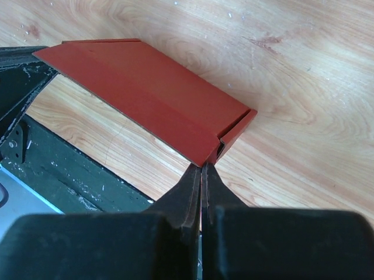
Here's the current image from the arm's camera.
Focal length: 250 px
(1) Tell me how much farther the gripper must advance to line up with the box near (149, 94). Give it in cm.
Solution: 3.6 centimetres
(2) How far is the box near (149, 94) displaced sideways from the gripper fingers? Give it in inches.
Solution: left by 1.0 inches
